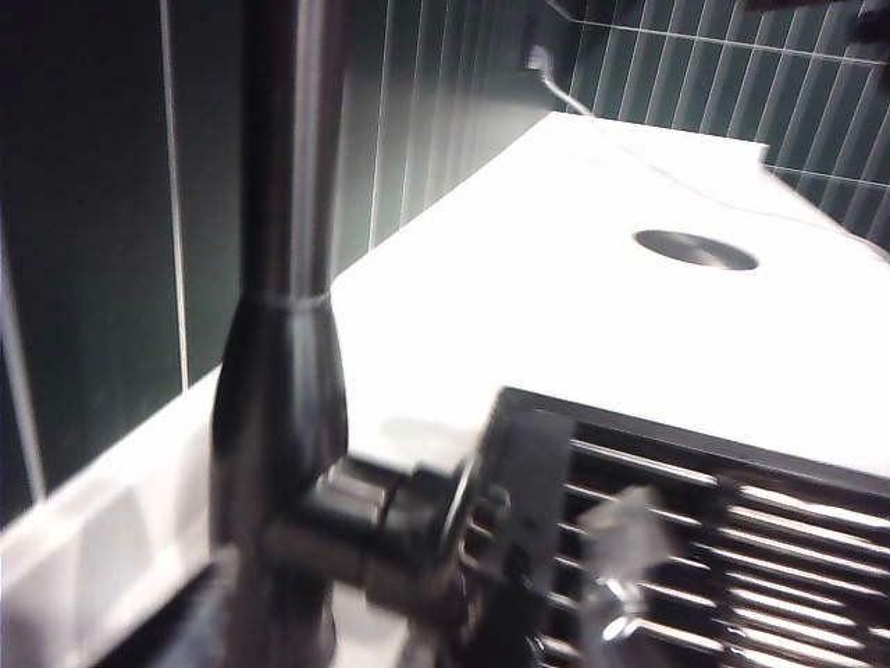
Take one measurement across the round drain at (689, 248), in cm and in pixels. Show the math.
True size: about 16.1 cm
Edge pixels: (634, 237), (756, 262)
Size in pixels = sqrt((756 - 634)^2 + (262 - 237)^2) = 125 px
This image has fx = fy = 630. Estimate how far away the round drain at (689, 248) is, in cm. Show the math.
Distance = focal length * true size / size in pixels = 630 * 16.1 / 125 = 81.1 cm
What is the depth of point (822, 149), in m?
1.73
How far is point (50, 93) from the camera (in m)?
0.17
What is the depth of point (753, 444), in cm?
41.9
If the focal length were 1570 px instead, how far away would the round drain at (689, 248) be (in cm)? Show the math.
Distance = focal length * true size / size in pixels = 1570 * 16.1 / 125 = 202.2 cm
